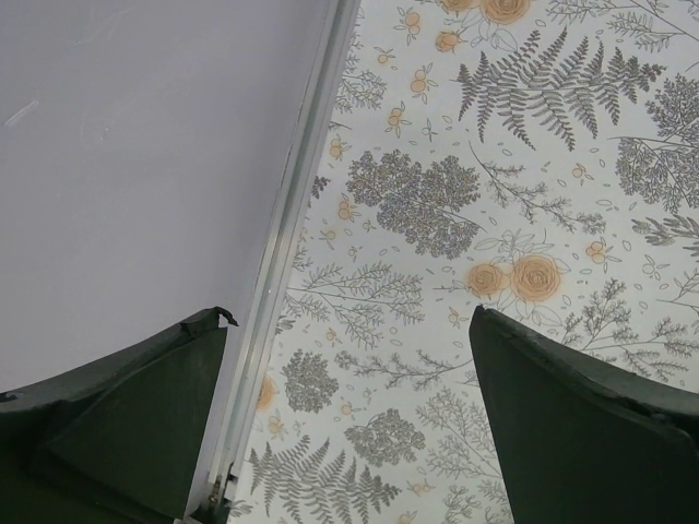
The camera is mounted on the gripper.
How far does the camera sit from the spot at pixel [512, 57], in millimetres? 359 mm from the camera.
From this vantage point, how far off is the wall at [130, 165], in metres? About 0.28 m.
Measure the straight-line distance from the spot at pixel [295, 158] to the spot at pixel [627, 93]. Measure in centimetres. My estimate is 29 cm.
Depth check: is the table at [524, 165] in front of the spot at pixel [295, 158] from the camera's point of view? yes
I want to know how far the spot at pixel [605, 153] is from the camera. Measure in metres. Maybe 0.34 m.
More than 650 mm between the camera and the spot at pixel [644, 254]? no
